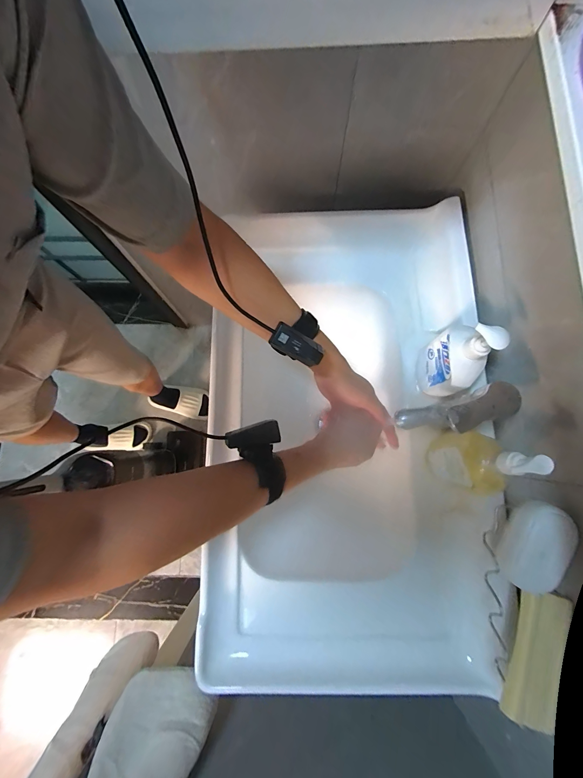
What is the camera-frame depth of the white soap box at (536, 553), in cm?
35.5
